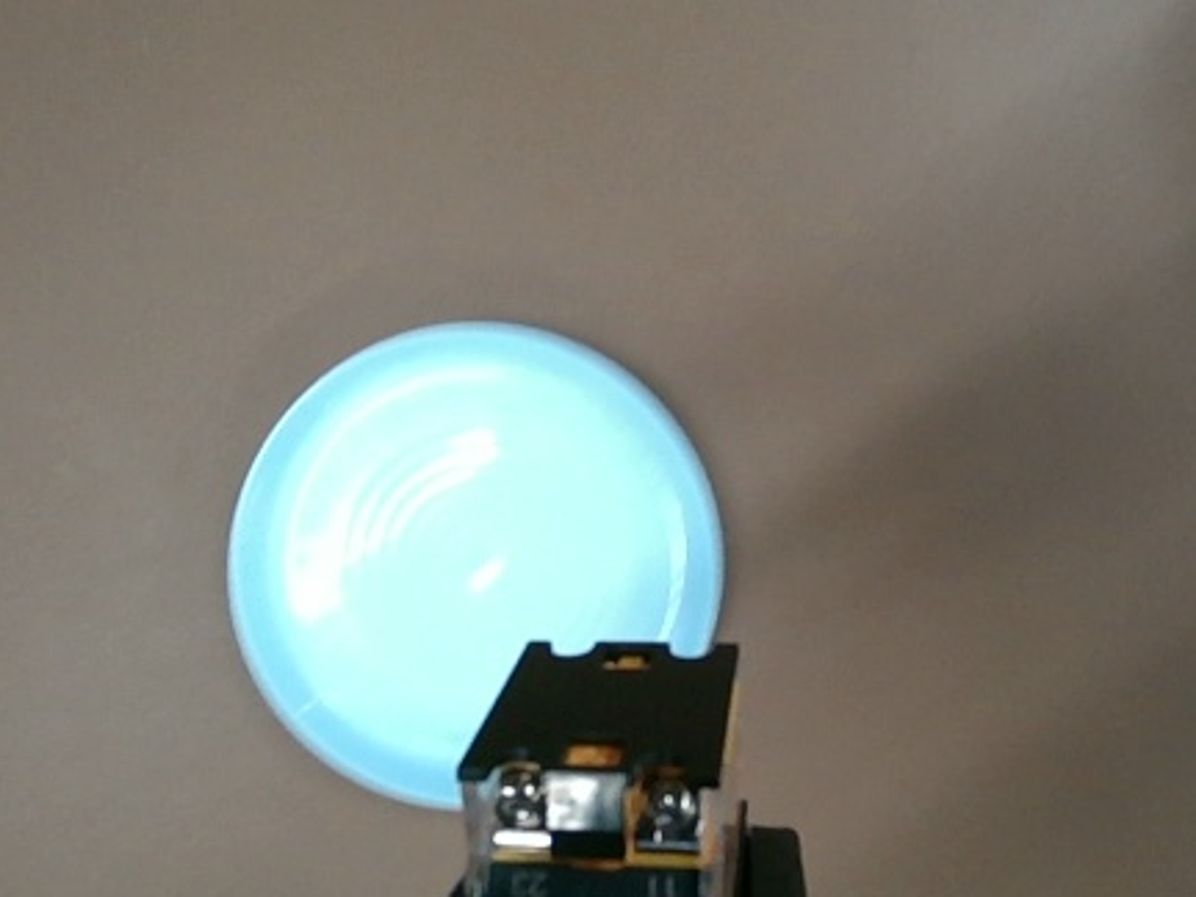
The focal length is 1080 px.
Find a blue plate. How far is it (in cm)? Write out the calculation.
Pixel: (477, 494)
Edge pixels: (252, 677), (669, 414)
Span in pixels = √((669 − 252)² + (677 − 414)²) = 493 px
Actual span ≈ 18.8 cm
Depth = focal length × actual span / span in pixels = 1080 × 18.8 / 493 = 41.2 cm
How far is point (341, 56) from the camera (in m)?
0.408
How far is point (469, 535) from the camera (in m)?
0.418
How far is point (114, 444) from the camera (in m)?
0.414
